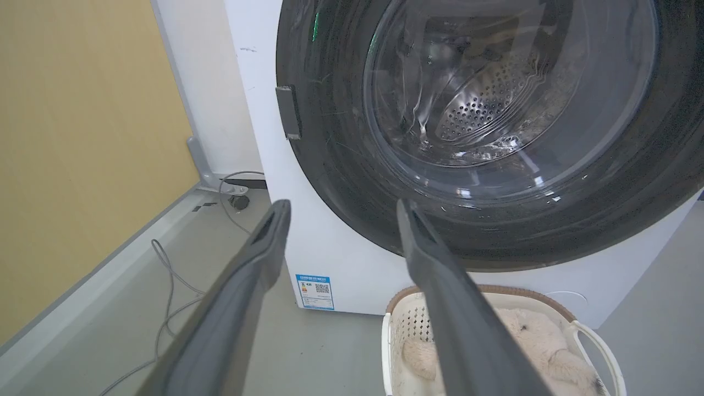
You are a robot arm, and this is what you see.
The surface at (119, 189) appears at a camera distance of 74.0 cm.
For the surface at (539, 165) versus the surface at (336, 54), closer to the camera is the surface at (336, 54).
The camera depth at the surface at (456, 25) is 30.9 cm.
Looking through the camera, the surface at (378, 323) is about 59.1 cm away.
